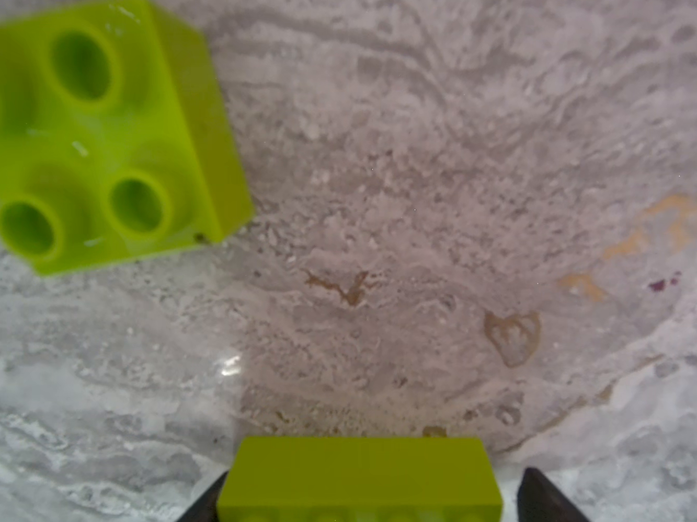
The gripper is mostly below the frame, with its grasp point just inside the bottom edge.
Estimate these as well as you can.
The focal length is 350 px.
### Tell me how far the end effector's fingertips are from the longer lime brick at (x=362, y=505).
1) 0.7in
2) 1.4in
1)

